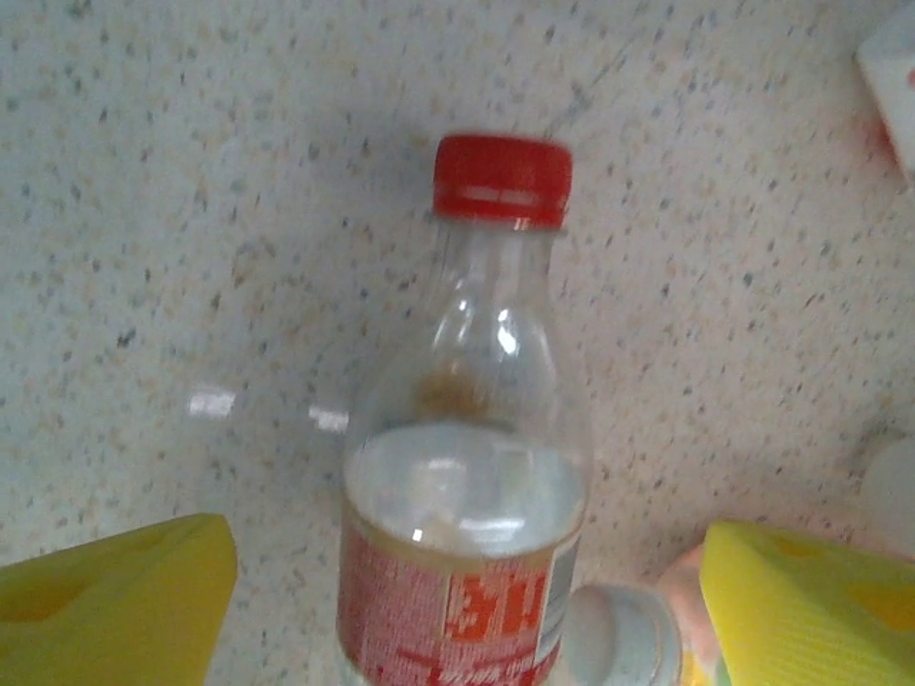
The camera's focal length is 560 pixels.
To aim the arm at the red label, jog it 1 cm left and 3 cm down.
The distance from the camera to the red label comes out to 12 cm.
